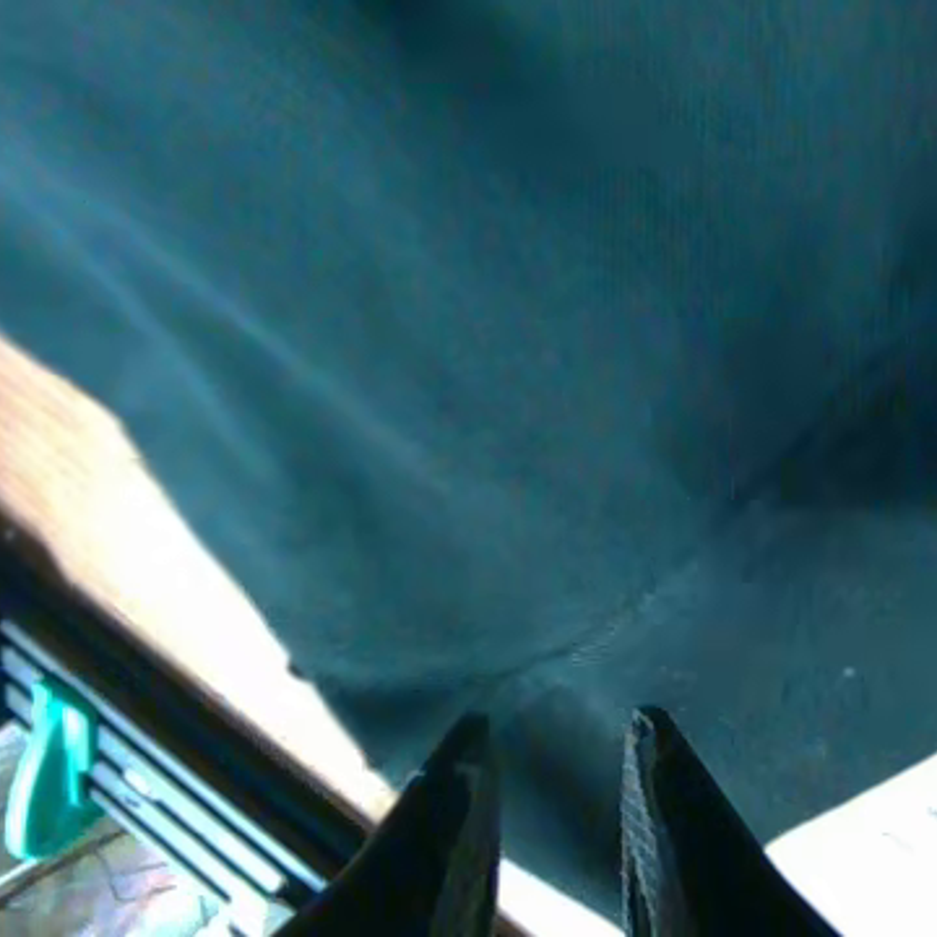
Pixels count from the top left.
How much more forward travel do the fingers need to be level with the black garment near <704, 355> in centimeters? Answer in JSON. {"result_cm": 6.5}
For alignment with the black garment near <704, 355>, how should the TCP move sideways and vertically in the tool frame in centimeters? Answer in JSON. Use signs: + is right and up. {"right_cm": 2.3, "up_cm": 2.9}
